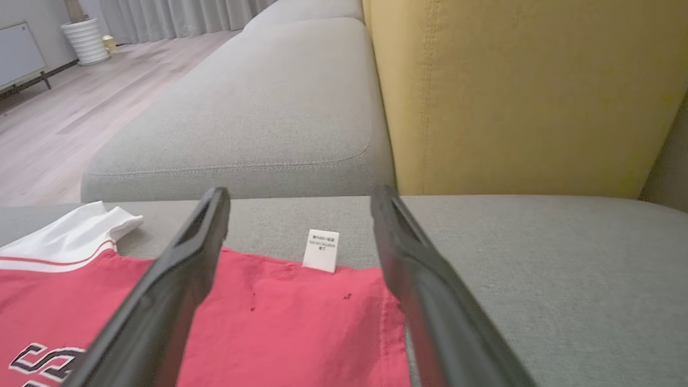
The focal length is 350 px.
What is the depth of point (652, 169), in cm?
42.5
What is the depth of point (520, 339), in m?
0.222
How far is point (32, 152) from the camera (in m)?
1.610
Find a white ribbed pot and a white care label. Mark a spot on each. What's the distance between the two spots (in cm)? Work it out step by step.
White ribbed pot: at (84, 35), depth ≈ 308.0 cm
White care label: at (321, 239), depth ≈ 28.5 cm
Difference in the image plane ≈ 227.8 cm
Depth difference = 308.0 - 28.5 = 279.5 cm
Total distance = sqrt(difference in the image plane^2 + depth difference^2) = sqrt(227.8^2 + 279.5^2) = 360.6 cm
